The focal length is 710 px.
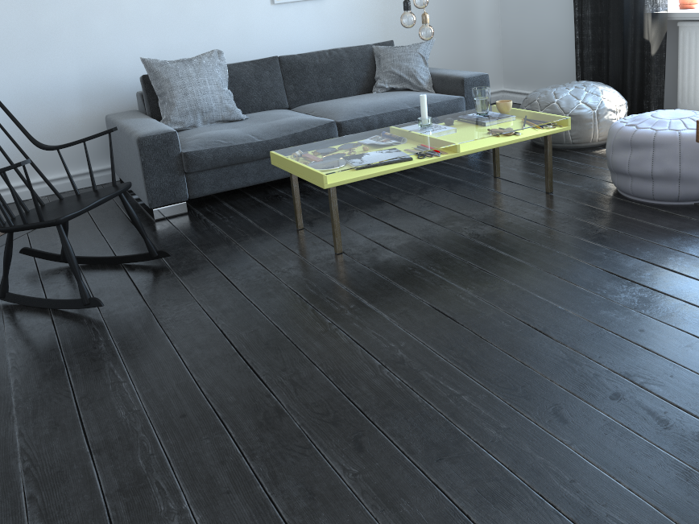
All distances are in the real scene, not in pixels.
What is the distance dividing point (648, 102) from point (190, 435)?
3.96m

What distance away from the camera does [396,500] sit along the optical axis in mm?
1734

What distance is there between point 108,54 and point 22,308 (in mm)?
2250

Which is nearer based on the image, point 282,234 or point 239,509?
point 239,509

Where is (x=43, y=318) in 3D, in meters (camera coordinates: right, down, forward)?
(-1.21, 0.22, 2.87)

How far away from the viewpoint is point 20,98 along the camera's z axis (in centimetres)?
442

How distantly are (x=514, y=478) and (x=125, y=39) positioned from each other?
12.9ft

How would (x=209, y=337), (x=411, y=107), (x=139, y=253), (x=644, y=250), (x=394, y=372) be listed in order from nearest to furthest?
(x=394, y=372) < (x=209, y=337) < (x=644, y=250) < (x=139, y=253) < (x=411, y=107)

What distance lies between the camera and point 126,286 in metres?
3.08

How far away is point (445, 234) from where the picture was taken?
3.29m

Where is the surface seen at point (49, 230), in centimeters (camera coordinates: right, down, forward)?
(-166, -18, 395)

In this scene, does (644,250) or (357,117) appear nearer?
(644,250)

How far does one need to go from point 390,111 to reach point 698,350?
8.59 feet

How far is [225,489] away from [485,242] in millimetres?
1720

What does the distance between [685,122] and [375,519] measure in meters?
2.54

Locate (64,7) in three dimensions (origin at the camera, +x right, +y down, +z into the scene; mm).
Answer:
(-1825, -1619, 4365)

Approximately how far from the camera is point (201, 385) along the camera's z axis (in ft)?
7.50

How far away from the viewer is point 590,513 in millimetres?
1637

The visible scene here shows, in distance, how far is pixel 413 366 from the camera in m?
2.26

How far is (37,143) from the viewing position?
3184mm

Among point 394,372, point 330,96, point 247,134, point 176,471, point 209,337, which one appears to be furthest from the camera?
point 330,96

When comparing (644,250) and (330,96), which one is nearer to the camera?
(644,250)

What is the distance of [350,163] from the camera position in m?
10.9
